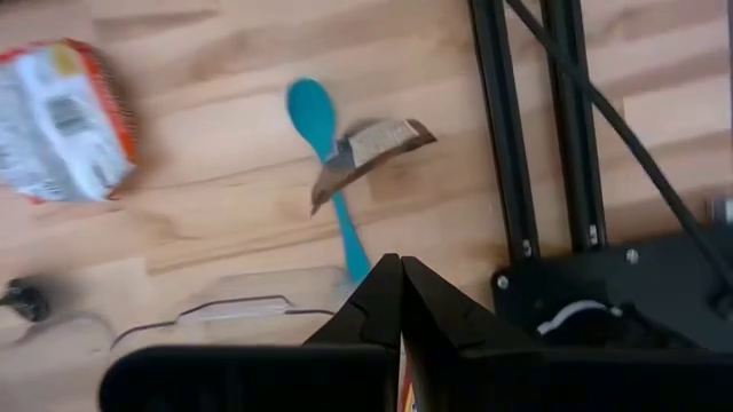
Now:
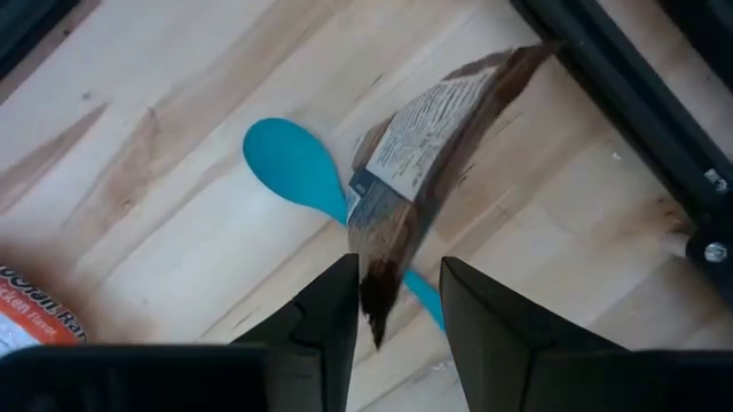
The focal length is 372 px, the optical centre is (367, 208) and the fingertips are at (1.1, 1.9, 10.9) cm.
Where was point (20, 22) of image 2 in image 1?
out of view
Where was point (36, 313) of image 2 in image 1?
[119, 114]
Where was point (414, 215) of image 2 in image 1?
[351, 171]
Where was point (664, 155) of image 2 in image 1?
[511, 221]
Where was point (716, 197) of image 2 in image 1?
[523, 256]
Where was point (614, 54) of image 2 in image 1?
[514, 153]
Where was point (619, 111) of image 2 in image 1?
[502, 185]
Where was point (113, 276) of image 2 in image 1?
[170, 116]
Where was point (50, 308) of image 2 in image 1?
[127, 116]
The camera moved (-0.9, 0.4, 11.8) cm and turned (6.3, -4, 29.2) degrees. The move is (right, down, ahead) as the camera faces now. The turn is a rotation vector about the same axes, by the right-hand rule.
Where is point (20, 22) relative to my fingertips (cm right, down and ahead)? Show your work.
Same point in image 1: out of view, so can't triangulate
Depth ≈ 18.9 cm
Right of the camera ≈ -17.8 cm
Down from the camera ≈ -9.5 cm
Offset = (right, down, depth) - fingertips = (-17.8, -9.5, 18.9) - (1.1, 1.9, 10.9) = (-18.9, -11.4, 8.0) cm
Is that point where the fingertips would close? no
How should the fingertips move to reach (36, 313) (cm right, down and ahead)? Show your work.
Same point in image 1: (119, 114)
Lens distortion: small
With the camera's turn undone = (119, 114) rotated by (-6.3, 4, -29.2) degrees = (151, 277)
Parallax in x = 151 - 36 = 115 px
Pixels from centre = 151 - 367 = -216 px
Depth = (focal length × move right - pixels from centre × move ahead) / parallax = (372 × (-0.9) - (-216) × 11.8) / 115 = (-334.8 - (-2548.8)) / 115 = 2214 / 115 = 19.3 cm
Right of the camera ≈ -17.4 cm
Down from the camera ≈ 5.5 cm
Offset = (right, down, depth) - fingertips = (-17.4, 5.5, 19.3) - (1.1, 1.9, 10.9) = (-18.5, 3.6, 8.4) cm
Is that point where the fingertips would close? no
